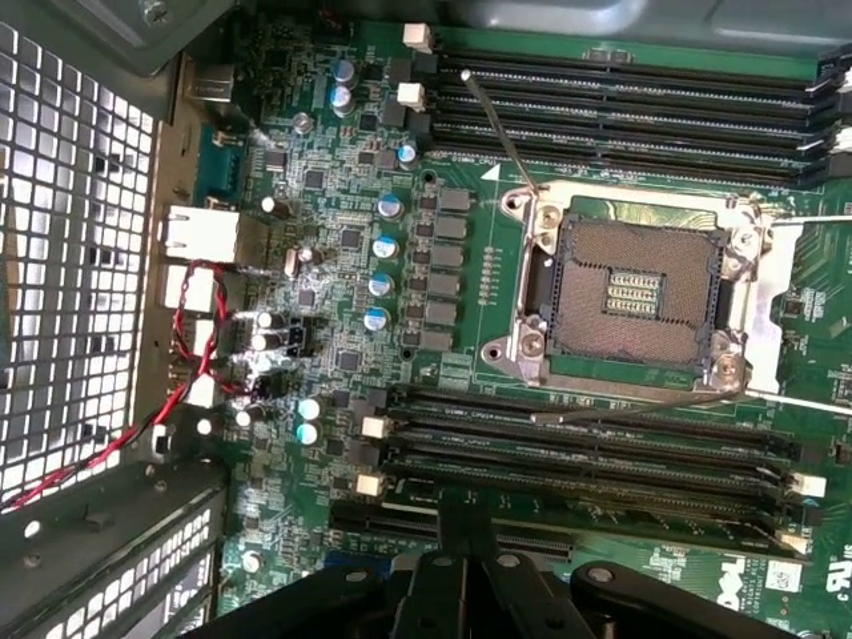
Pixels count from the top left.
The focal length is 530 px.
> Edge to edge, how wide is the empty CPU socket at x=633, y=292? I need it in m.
About 0.058 metres across.
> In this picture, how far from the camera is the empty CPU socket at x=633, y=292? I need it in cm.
Roughly 19.1 centimetres.
